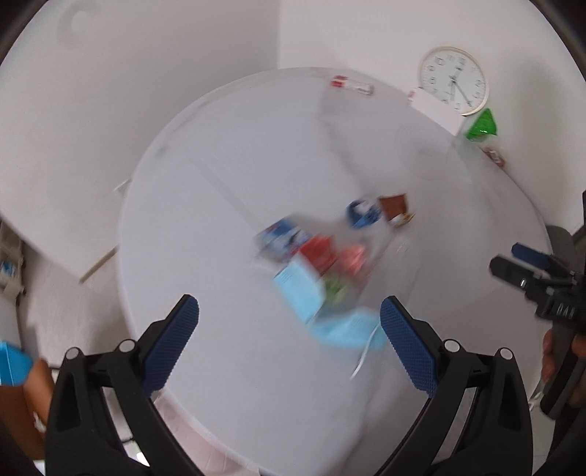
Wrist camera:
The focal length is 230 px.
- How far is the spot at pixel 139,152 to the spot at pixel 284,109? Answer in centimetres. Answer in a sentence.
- Between the spot at pixel 139,152 and the spot at pixel 284,109, the distance is 78.1 cm.
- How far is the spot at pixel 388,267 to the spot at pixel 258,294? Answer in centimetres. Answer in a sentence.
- Between the spot at pixel 388,267 and the spot at pixel 258,294, the distance is 19.0 cm.
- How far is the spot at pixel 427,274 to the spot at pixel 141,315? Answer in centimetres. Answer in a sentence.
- Between the spot at pixel 427,274 and the spot at pixel 141,315, the distance is 42.9 cm.
